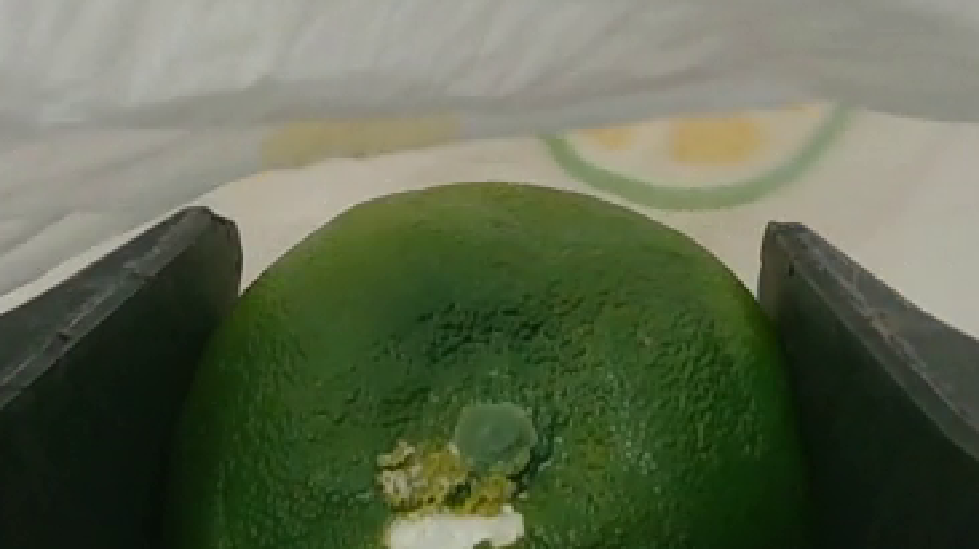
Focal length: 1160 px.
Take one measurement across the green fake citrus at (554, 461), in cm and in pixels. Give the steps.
Real size ≈ 6.2 cm
Edges: (175, 461), (801, 461)
Size in pixels = 801 - 175 = 626 px
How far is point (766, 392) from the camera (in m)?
0.12
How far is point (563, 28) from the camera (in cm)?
23.2
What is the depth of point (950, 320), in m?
0.21
